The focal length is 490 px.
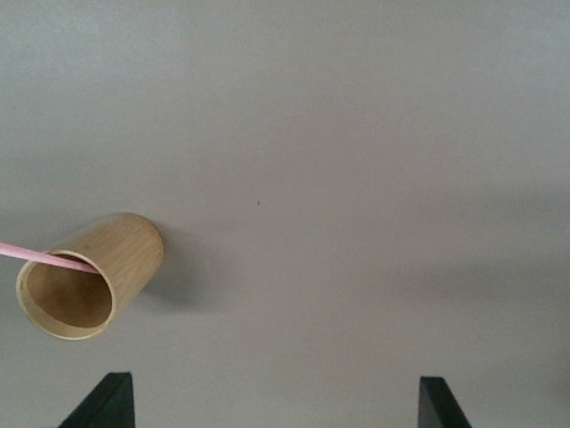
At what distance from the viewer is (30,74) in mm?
491

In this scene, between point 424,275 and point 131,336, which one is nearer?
point 424,275

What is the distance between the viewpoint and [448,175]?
0.48 meters

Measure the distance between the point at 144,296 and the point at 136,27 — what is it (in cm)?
27.9

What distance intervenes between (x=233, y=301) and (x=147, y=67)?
10.10 inches

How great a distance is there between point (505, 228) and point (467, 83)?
0.15m

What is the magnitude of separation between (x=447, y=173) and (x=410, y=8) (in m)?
0.16

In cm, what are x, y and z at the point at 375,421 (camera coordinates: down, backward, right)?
(24.0, -56.0, 10.5)

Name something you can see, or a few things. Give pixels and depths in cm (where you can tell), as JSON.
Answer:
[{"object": "wooden cup", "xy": [89, 277]}, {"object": "chopstick", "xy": [14, 249], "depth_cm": 36.4}]

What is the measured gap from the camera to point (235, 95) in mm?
480

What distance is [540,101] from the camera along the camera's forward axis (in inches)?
18.02

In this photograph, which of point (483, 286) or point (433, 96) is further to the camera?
point (483, 286)

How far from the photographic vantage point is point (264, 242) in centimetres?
51.6

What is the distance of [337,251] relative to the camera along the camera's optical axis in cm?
51.2

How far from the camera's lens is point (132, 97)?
0.49m

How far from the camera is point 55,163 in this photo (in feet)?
1.68

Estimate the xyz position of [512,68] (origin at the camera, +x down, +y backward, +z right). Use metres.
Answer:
(-0.140, -0.452, 0.219)

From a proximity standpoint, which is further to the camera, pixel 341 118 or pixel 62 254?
pixel 341 118
